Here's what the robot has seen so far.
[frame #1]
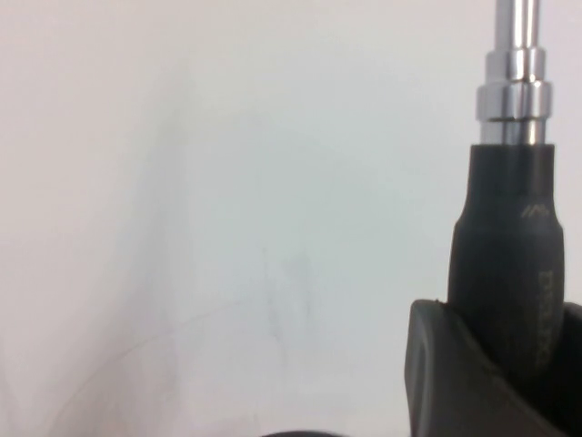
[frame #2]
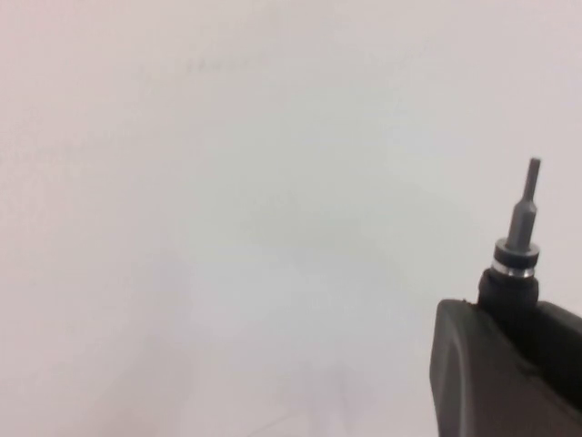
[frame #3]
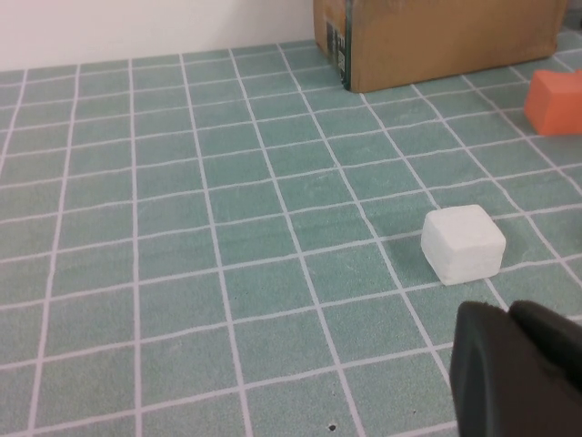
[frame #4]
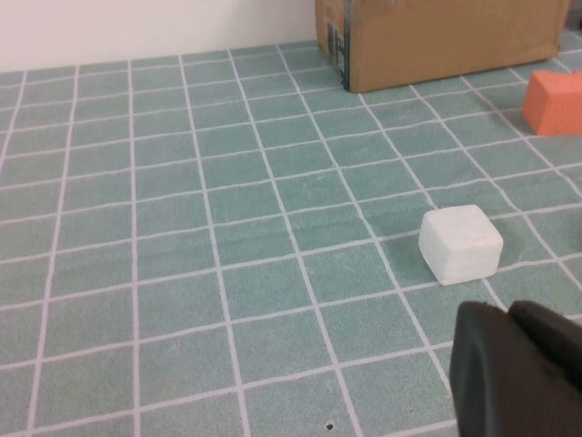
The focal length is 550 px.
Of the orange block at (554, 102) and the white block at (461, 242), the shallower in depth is the white block.
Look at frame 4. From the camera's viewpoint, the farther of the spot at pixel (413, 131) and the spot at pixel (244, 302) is the spot at pixel (413, 131).
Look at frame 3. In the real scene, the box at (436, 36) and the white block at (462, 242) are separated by 23.6 cm, point to point.
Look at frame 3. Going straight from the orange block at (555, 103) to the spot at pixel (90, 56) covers 43.1 cm.
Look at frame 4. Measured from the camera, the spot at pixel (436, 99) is 48.0 cm away.
